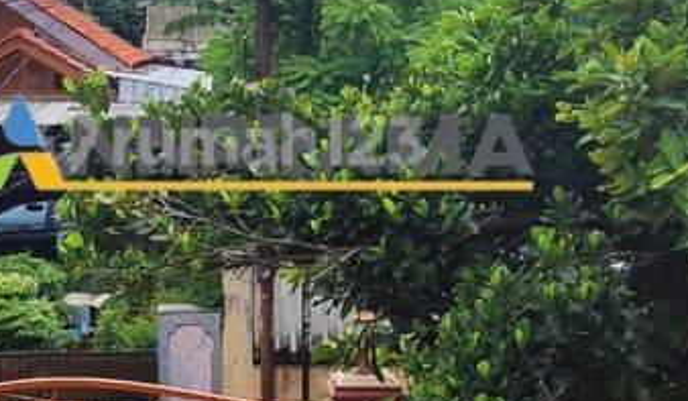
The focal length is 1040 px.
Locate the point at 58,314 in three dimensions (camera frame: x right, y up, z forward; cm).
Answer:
(-270, -108, 970)

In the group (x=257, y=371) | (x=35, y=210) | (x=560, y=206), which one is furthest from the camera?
(x=35, y=210)

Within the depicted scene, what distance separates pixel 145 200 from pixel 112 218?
0.17m

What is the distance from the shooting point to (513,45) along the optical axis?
4.56m

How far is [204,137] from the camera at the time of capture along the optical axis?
476 cm

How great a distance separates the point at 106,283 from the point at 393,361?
1601 millimetres

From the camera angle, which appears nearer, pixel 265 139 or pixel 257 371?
pixel 265 139

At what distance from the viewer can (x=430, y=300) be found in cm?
467

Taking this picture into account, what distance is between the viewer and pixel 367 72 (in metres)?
8.90

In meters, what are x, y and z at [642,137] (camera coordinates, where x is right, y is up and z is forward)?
(1.00, 0.22, 3.64)

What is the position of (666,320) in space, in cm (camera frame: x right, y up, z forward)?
(127, -47, 433)

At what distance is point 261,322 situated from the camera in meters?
7.73

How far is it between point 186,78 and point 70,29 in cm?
277

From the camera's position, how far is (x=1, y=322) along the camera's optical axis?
345 inches

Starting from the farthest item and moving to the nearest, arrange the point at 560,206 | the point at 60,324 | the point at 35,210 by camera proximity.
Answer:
1. the point at 35,210
2. the point at 60,324
3. the point at 560,206

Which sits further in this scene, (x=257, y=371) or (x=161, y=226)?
(x=257, y=371)

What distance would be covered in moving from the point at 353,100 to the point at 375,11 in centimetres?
403

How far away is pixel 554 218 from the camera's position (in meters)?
4.34

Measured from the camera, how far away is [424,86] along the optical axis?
4670 mm

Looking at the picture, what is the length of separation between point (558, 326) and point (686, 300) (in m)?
0.85

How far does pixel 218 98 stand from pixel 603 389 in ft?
7.01

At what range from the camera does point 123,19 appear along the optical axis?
27012 mm
